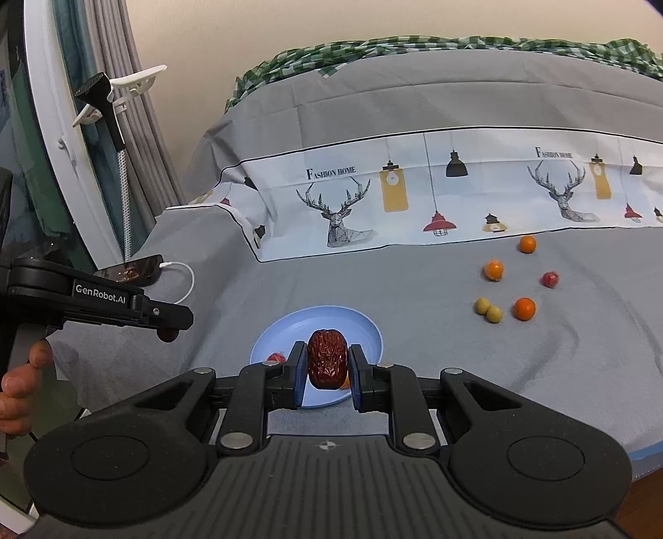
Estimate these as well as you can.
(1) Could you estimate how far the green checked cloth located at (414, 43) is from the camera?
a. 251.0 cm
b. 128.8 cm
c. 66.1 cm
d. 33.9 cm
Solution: c. 66.1 cm
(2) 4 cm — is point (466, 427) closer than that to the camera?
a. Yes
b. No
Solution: b. No
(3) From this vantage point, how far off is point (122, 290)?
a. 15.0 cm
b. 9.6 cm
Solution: a. 15.0 cm
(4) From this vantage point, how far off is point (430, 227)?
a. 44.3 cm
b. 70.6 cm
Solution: b. 70.6 cm
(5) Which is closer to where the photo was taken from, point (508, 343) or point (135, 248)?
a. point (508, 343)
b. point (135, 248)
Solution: a. point (508, 343)
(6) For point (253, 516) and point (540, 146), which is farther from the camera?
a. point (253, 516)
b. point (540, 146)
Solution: b. point (540, 146)
